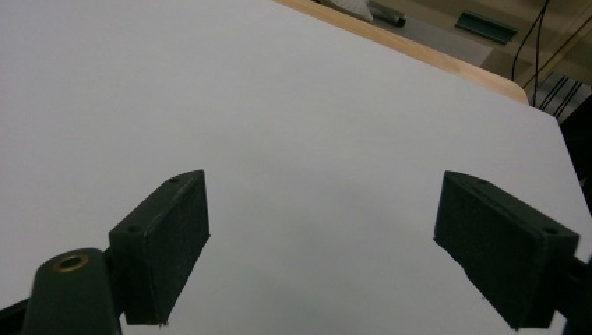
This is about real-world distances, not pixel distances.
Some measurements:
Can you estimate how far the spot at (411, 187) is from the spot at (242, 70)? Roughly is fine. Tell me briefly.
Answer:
approx 16 cm
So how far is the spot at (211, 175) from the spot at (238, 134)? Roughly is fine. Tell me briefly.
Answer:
About 4 cm.
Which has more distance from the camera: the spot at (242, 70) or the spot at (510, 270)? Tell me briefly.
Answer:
The spot at (242, 70) is farther.
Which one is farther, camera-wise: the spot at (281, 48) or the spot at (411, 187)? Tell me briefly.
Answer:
The spot at (281, 48) sits farther back.
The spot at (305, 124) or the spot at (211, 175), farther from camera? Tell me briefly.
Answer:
The spot at (305, 124), by depth.
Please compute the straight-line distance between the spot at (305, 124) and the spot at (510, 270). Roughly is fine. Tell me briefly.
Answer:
Roughly 17 cm in a straight line.
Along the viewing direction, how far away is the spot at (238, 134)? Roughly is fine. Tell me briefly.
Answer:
It's about 21 cm away.
